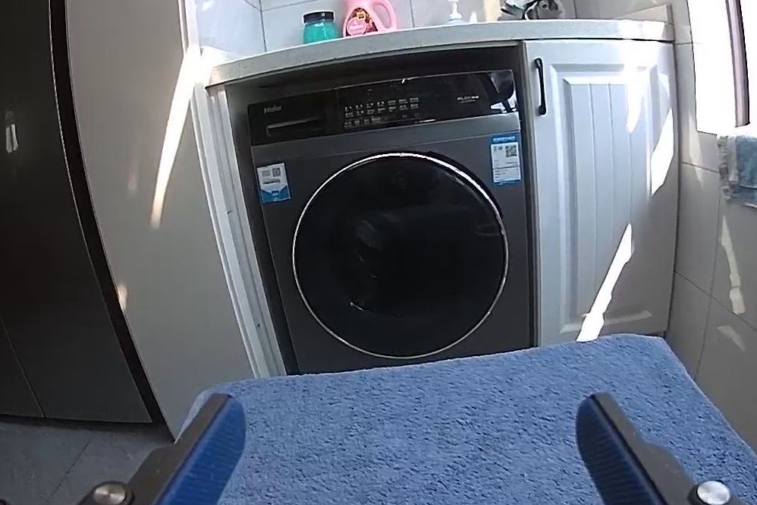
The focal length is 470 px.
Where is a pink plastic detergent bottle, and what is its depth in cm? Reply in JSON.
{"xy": [369, 11], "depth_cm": 133.6}
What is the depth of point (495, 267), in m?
1.041
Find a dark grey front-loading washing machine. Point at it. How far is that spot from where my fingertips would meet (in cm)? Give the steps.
Where the fingertips would meet: at (410, 390), depth ≈ 13.1 cm
Dark grey front-loading washing machine: at (390, 190), depth ≈ 97.7 cm
Forward = object depth − fingertip depth = 97.7 − 13.1 = 84.6 cm
Right of the fingertips ≈ -4.5 cm
Down from the fingertips ≈ -20.0 cm
Straight-line distance = √(forward² + right² + down²) = √(84.6² + (-4.5)² + (-20.0)²) = 87.0 cm
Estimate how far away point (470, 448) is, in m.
0.421
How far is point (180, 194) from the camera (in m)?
0.905
